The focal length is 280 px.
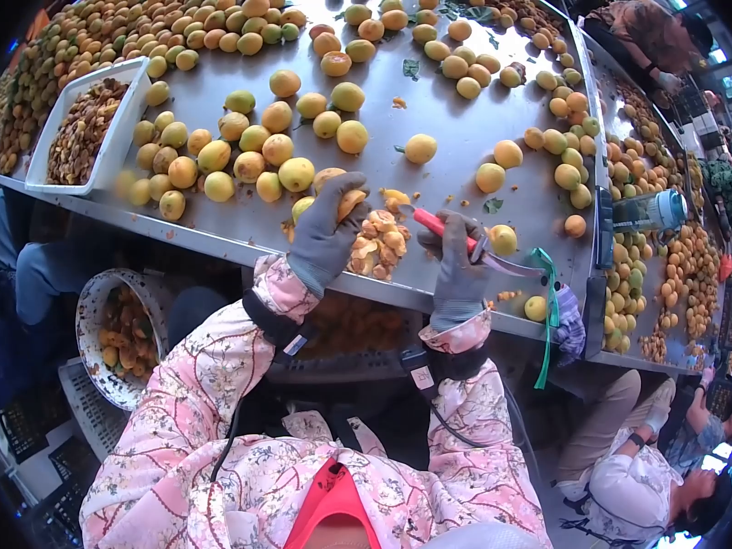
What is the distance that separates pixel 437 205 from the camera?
16.77 inches

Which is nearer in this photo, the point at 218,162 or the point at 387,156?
the point at 218,162

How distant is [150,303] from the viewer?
42.7 cm

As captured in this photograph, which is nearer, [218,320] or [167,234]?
[218,320]

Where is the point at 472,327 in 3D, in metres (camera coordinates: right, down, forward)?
(0.112, 0.056, 0.279)

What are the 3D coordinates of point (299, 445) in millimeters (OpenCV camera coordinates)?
(-79, 199, 279)

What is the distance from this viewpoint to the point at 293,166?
35.7 cm

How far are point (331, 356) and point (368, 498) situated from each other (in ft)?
1.472

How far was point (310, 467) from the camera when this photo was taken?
0.754 feet

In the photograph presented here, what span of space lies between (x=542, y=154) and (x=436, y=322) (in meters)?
0.445

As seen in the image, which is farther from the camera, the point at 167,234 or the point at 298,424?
the point at 298,424

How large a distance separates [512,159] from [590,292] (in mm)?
285

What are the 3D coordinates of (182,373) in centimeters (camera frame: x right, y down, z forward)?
(-19.6, 10.5, 24.0)

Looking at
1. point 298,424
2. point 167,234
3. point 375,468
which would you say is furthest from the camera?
point 298,424

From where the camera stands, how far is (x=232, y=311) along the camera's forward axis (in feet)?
0.927

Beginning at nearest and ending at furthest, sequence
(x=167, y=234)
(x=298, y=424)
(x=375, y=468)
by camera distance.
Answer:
(x=375, y=468), (x=167, y=234), (x=298, y=424)

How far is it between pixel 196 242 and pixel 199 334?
0.432 ft

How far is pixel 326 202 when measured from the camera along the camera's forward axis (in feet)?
0.900

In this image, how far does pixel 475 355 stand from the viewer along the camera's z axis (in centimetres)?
28.9

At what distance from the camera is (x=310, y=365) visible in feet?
1.959

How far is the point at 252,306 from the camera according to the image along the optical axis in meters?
0.287

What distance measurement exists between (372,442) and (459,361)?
0.227m

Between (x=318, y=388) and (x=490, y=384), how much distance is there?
0.653 metres
